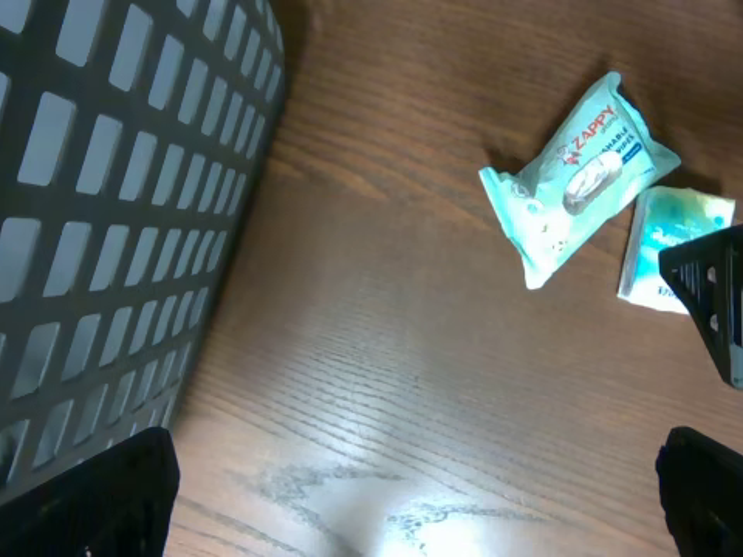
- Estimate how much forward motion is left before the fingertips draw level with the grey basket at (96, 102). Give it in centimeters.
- 9.5 centimeters.
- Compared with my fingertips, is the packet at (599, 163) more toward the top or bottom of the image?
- Top.
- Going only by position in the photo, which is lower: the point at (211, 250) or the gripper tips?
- The gripper tips.
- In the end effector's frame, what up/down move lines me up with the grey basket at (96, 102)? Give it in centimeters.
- Up 5.3 centimeters.
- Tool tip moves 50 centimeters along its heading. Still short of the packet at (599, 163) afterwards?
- No.
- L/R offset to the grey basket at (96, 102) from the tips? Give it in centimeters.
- Left 10.0 centimeters.
